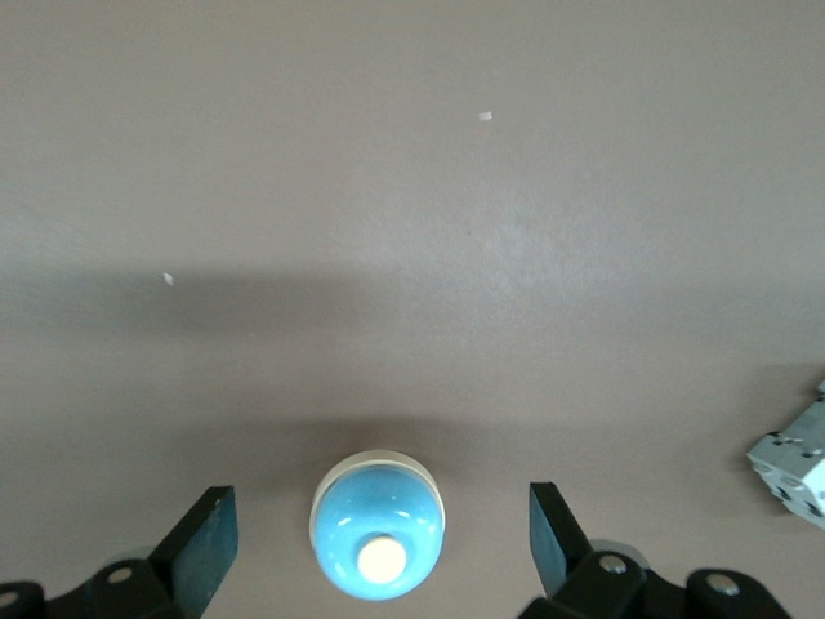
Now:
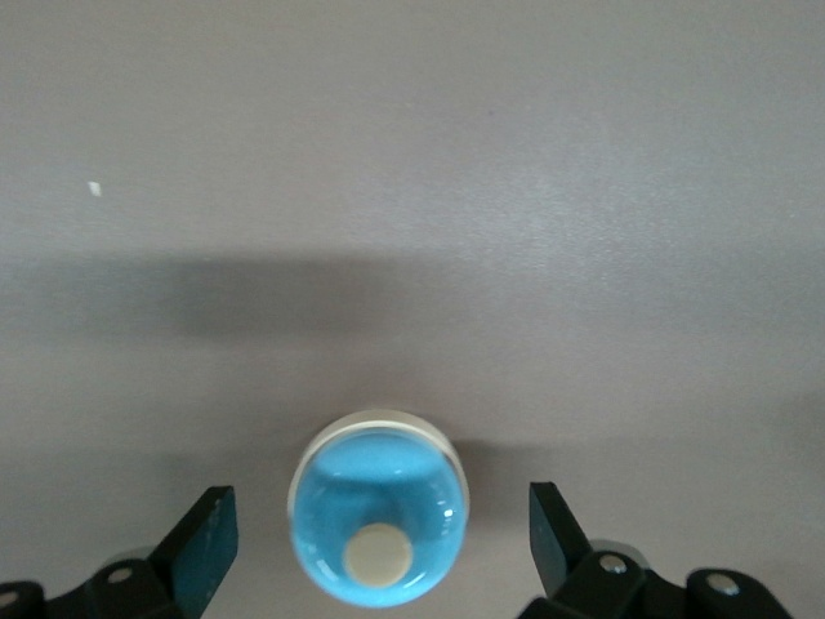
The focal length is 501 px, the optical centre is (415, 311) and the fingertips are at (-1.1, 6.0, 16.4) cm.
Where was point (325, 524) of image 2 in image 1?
[341, 536]
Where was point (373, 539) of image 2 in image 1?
[377, 546]
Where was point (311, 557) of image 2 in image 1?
[329, 562]
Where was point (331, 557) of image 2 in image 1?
[345, 561]
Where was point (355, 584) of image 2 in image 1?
[362, 581]
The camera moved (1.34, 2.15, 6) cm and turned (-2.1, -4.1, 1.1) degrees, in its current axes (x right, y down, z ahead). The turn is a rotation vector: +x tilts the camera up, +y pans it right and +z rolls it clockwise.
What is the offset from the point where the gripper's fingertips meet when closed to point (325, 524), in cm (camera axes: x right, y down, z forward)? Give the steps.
Same point in image 1: (341, 536)
Lens distortion: small
Without the rotation = (341, 536) rotated by (2.1, 4.1, -1.1) degrees = (382, 514)
Disparity in x = 382 - 325 = 57 px
Pixels from centre = 382 - 415 = -33 px
Depth = (focal length * move right - pixels from centre * move ahead) / disparity = (501 * 1.34 - (-33) * 6) / 57 = (671.34 - (-198)) / 57 = 869.34 / 57 = 15.3 cm
Right of the camera = (x - centre x) * depth / focal length = (325 - 415) * 15.3 / 501 = -2.7 cm
Down from the camera = (y - centre y) * depth / focal length = (524 - 311) * 15.3 / 501 = 6.5 cm
Offset = (right, down, depth) - fingertips = (-2.7, 6.5, 15.3) - (-1.1, 6.0, 16.4) = (-1.6, 0.5, -1.1) cm
Between the fingers? yes
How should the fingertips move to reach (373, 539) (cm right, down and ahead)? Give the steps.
Same point in image 1: (377, 546)
Lens distortion: small
Without the rotation = (377, 546) rotated by (2.1, 4.1, -1.1) degrees = (418, 524)
Disparity in x = 418 - 373 = 45 px
Pixels from centre = 418 - 415 = 3 px
Depth = (focal length * move right - pixels from centre * move ahead) / disparity = (501 * 1.34 - 3 * 6) / 45 = (671.34 - 18) / 45 = 653.34 / 45 = 14.5 cm
Right of the camera = (x - centre x) * depth / focal length = (373 - 415) * 14.5 / 501 = -1.2 cm
Down from the camera = (y - centre y) * depth / focal length = (539 - 311) * 14.5 / 501 = 6.6 cm
Offset = (right, down, depth) - fingertips = (-1.2, 6.6, 14.5) - (-1.1, 6.0, 16.4) = (-0.1, 0.6, -1.9) cm
Between the fingers? yes
